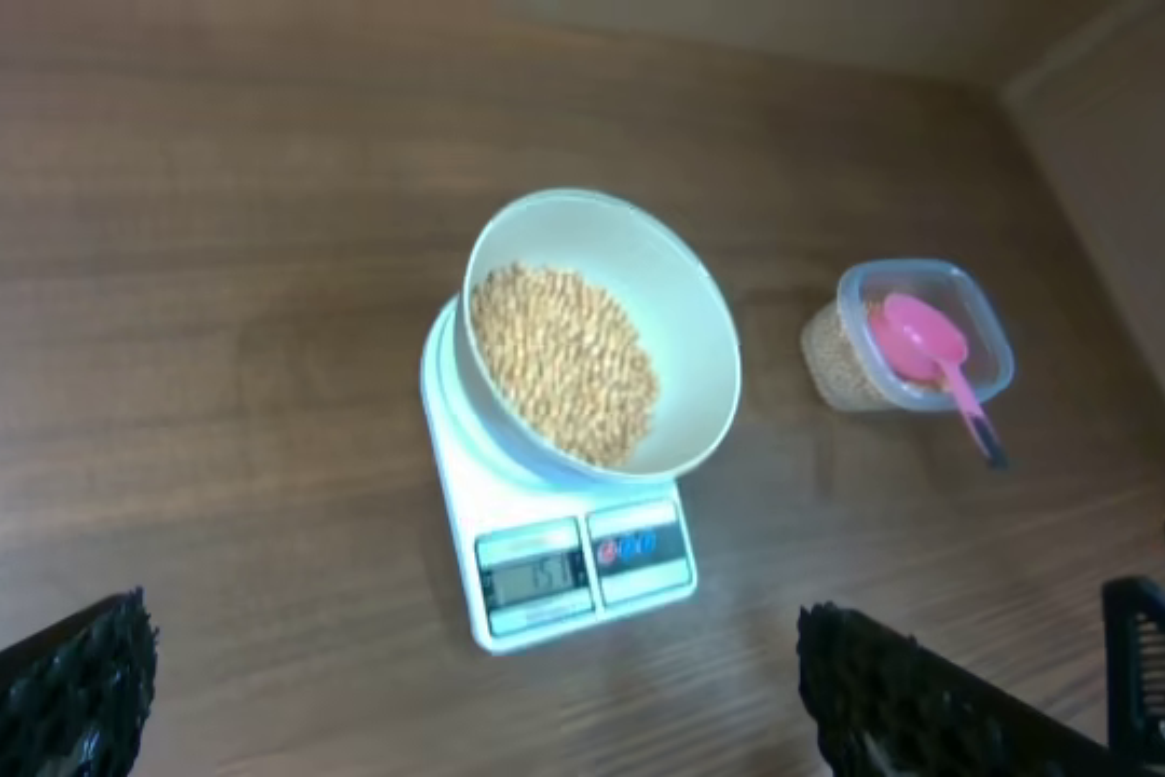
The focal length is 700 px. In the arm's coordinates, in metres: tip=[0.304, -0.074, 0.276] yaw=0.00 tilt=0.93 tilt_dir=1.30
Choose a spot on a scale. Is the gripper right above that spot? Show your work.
Scale: pixel (574, 551)
Where the gripper would land: (292, 688)
Gap right in the picture ~ 0.149 m
Gap up in the picture ~ 0.075 m
Picture right, in the arm's axes = (cos(yaw), sin(yaw)) = (cos(0.00), sin(0.00)) = (1.000, 0.000)
Picture up, in the arm's axes = (-sin(yaw), cos(yaw)) = (0.000, 1.000)
Move = gap right * picture right + gap up * picture up = 0.149 * (1.000, 0.000) + 0.075 * (0.000, 1.000) = (0.149, 0.075) m
Target = tip + move = (0.304, -0.074) + (0.149, 0.075) = (0.453, 0.001) m
Distance to move = sqrt(0.149**2 + 0.075**2) = 0.167 m
Lined up (within 0.02 m)? 0.167 >= 0.02, so no
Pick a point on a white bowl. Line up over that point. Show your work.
White bowl: pixel (581, 229)
Where the gripper would land: (292, 688)
Gap right in the picture ~ 0.129 m
Gap up in the picture ~ 0.251 m
Picture right, in the arm's axes = (cos(yaw), sin(yaw)) = (cos(0.00), sin(0.00)) = (1.000, 0.000)
Picture up, in the arm's axes = (-sin(yaw), cos(yaw)) = (0.000, 1.000)
Move = gap right * picture right + gap up * picture up = 0.129 * (1.000, 0.000) + 0.251 * (0.000, 1.000) = (0.129, 0.251) m
Target = tip + move = (0.304, -0.074) + (0.129, 0.251) = (0.433, 0.177) m
Distance to move = sqrt(0.129**2 + 0.251**2) = 0.282 m
Lined up to begin with (within 0.02 m)? 0.282 >= 0.02, so no
